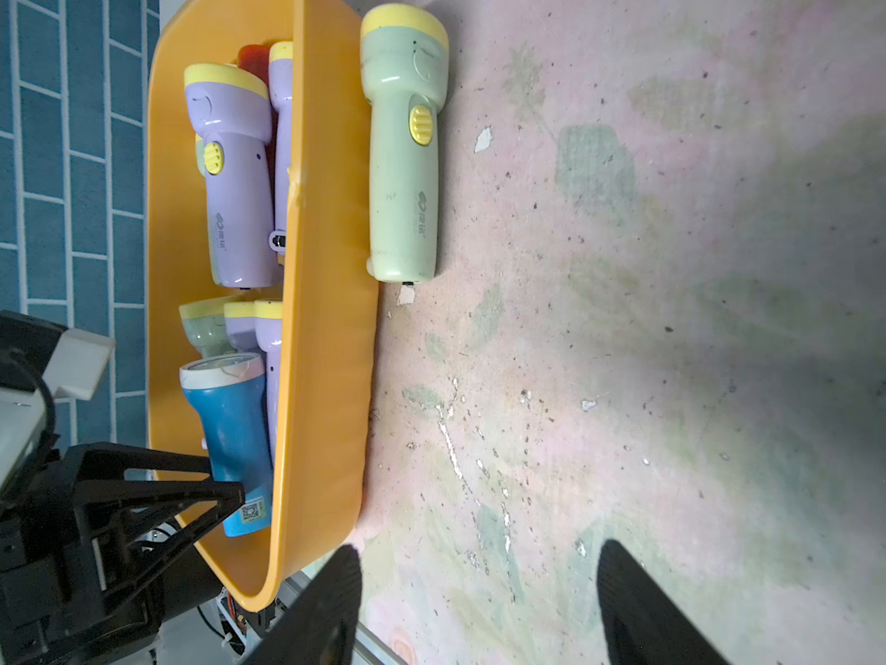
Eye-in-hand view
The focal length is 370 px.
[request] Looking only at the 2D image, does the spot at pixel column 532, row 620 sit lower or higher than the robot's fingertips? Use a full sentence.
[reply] In the 2D image, the spot at pixel column 532, row 620 appears lower than the robot's fingertips.
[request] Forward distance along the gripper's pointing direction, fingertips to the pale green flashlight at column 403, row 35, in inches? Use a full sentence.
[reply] Projected onto the approach axis, the distance from the fingertips to the pale green flashlight at column 403, row 35 comes to 6.3 in.
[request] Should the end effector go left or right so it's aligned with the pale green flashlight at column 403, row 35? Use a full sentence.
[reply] Relative to the gripper, the pale green flashlight at column 403, row 35 is on the left.
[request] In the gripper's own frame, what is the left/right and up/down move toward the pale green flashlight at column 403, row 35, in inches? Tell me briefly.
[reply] Shift 1.3 in left and 5.2 in up.
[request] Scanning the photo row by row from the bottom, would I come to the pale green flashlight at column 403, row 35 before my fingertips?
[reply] No.
